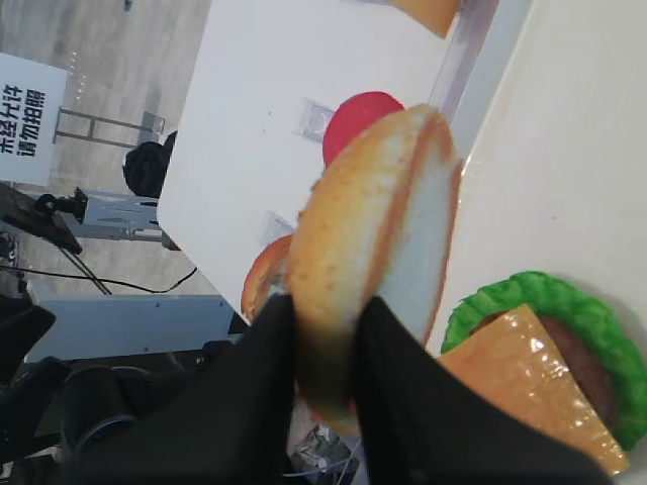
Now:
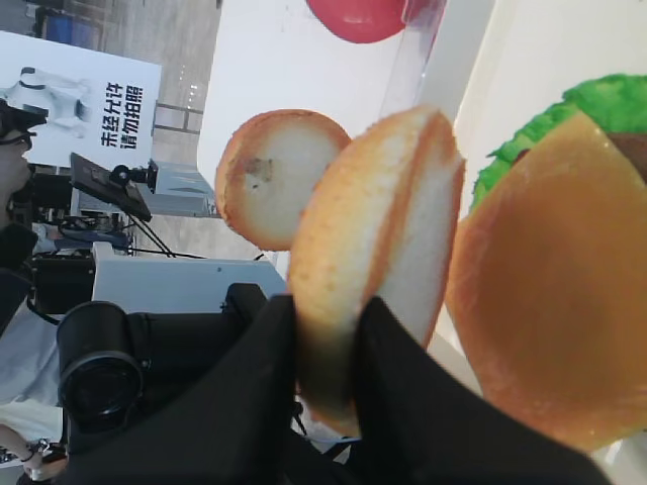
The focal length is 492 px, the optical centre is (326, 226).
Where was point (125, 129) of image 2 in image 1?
[24, 135]
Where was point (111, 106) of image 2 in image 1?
[9, 110]
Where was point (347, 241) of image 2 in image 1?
moved
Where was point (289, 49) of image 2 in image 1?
[269, 149]
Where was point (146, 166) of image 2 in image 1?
[72, 194]
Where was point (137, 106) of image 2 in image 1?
[38, 112]
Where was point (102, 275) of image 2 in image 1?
hidden
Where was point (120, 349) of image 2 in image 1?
[125, 412]
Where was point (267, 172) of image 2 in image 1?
[282, 283]
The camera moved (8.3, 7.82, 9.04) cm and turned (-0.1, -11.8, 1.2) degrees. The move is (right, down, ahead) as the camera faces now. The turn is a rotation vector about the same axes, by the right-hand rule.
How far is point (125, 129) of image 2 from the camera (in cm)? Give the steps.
Same point in image 1: (24, 135)
Lens distortion: small
Without the rotation = (24, 135) rotated by (0.1, 11.8, -1.2) degrees = (148, 148)
Parallax in x = 148 - 125 = 23 px
Pixels from centre = 148 - 326 = -178 px
Depth = (focal length * move right - pixels from centre * move ahead) / parallax = (492 * 8.3 - (-178) * 9.04) / 23 = (4083.6 - (-1609.12)) / 23 = 5692.72 / 23 = 247.5 cm
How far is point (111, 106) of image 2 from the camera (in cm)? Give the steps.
Same point in image 1: (9, 110)
Lens distortion: small
Without the rotation = (9, 110) rotated by (0.1, 11.8, -1.2) degrees = (135, 126)
Parallax in x = 135 - 111 = 24 px
Pixels from centre = 135 - 326 = -191 px
Depth = (focal length * move right - pixels from centre * move ahead) / parallax = (492 * 8.3 - (-191) * 9.04) / 24 = (4083.6 - (-1726.64)) / 24 = 5810.24 / 24 = 242.1 cm
